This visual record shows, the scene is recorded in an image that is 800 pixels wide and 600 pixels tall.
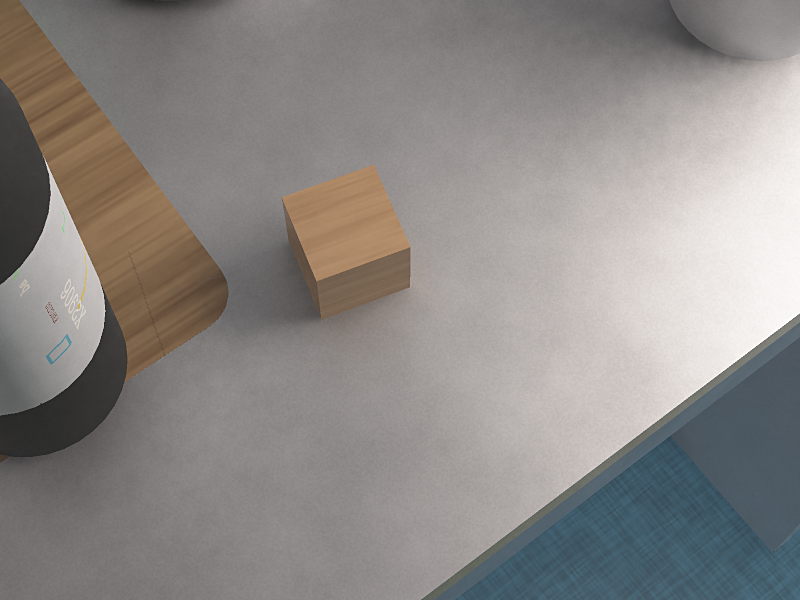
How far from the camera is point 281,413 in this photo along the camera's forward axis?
0.476m

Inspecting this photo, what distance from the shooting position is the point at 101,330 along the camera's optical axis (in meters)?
0.442

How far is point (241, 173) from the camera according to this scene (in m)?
0.509

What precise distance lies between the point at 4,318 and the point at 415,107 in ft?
0.612

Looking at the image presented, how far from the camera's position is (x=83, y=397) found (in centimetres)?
45.0

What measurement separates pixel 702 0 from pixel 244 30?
157 mm

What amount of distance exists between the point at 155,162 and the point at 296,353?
84mm

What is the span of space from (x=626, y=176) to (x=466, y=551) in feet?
0.455

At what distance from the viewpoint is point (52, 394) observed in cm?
43.3

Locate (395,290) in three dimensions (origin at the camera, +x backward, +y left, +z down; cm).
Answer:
(-49.0, 0.1, -0.3)

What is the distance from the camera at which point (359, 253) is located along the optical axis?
0.463 meters

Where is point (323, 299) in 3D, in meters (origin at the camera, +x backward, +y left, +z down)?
(-0.474, 0.024, 0.000)

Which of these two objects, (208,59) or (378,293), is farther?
(208,59)

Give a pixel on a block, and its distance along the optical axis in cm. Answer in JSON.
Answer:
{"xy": [347, 241], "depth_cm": 46.5}

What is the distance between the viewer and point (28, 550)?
1.505 ft

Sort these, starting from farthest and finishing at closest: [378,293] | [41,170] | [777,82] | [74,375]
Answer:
[777,82]
[378,293]
[74,375]
[41,170]

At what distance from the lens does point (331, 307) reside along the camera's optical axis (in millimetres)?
482
